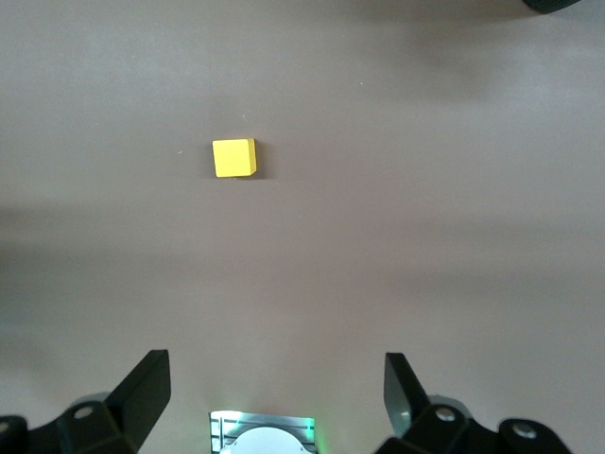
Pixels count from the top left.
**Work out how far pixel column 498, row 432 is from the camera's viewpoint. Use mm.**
99 mm

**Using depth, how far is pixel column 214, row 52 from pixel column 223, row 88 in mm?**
49 mm

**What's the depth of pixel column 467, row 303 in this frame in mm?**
596 mm

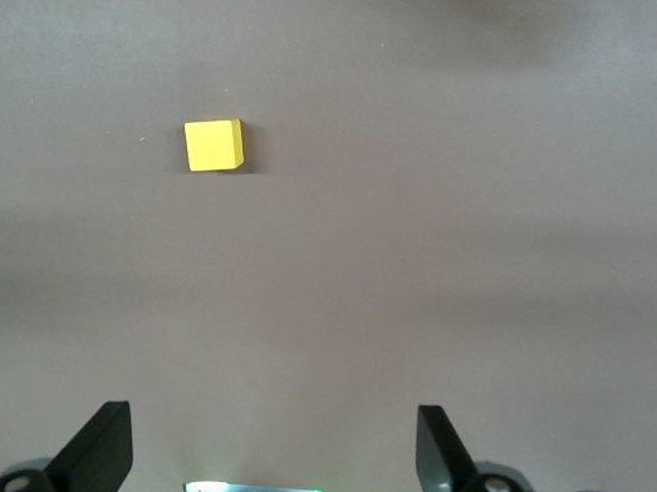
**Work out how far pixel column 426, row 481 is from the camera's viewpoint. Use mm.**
137 mm

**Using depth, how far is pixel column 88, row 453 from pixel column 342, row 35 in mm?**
481 mm

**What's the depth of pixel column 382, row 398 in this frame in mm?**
635 mm

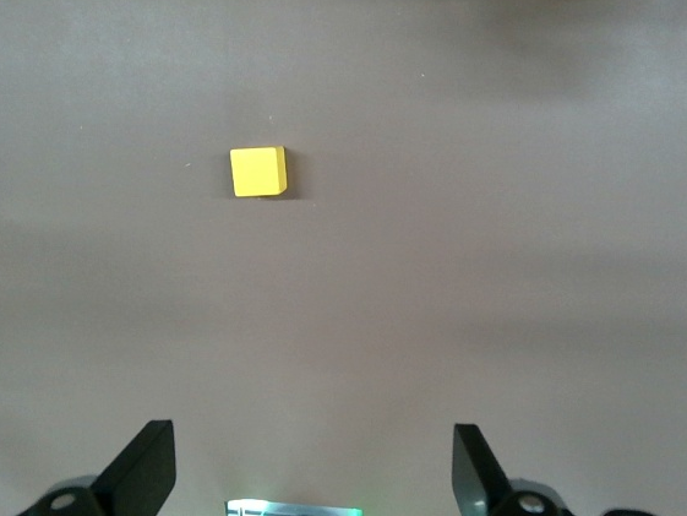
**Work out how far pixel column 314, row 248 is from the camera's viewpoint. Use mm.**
573 mm

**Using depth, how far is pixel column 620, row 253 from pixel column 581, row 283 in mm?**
56 mm

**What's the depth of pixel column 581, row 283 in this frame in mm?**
562 mm

